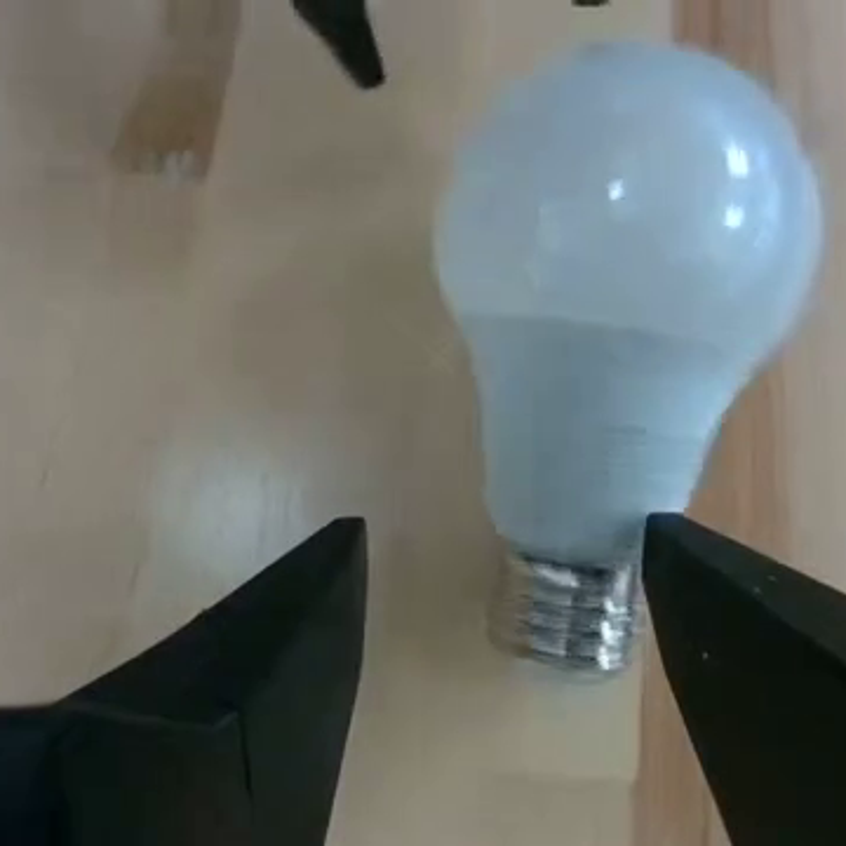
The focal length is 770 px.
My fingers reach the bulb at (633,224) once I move 1 centimeter right, 4 centimeters up and 1 centimeter forward.
